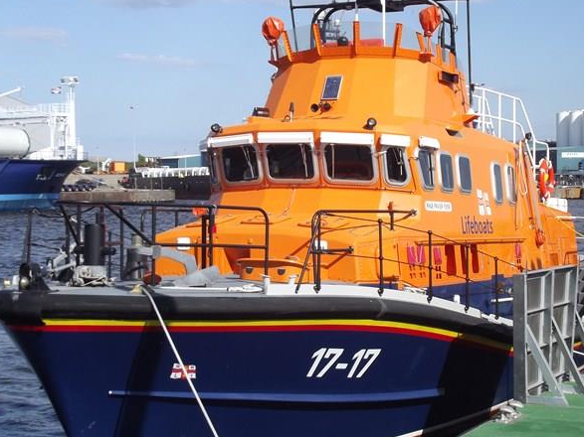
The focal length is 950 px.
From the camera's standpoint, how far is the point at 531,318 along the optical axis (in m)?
8.71

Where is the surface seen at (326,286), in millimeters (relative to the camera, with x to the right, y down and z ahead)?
(290, 566, 7881)

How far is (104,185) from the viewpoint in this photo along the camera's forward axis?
73751 mm

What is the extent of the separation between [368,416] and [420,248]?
67.8 inches

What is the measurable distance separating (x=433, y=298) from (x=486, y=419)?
81.8 inches

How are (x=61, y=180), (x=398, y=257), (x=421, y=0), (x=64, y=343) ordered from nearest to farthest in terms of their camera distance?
(x=64, y=343) < (x=398, y=257) < (x=421, y=0) < (x=61, y=180)

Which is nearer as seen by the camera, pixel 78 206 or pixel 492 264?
pixel 78 206

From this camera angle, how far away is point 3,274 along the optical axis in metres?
25.3

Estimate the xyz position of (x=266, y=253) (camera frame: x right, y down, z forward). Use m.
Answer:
(-0.21, 0.28, 7.54)

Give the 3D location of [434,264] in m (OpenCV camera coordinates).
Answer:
(1.42, 0.46, 9.41)

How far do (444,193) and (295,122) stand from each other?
170 centimetres

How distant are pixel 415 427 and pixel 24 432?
16.7 feet

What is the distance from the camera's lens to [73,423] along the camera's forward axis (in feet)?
24.6

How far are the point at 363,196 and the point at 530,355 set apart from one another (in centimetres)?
220

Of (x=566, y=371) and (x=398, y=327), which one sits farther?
(x=566, y=371)

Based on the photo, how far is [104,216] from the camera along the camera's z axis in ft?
28.4

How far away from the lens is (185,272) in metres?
9.02

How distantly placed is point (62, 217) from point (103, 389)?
155 cm

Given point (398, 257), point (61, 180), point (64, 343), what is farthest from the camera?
point (61, 180)

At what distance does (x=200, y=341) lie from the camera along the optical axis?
741cm

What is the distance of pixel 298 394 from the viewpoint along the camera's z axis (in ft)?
26.1

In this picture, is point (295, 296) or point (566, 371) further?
point (566, 371)

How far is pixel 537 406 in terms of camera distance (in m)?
8.47
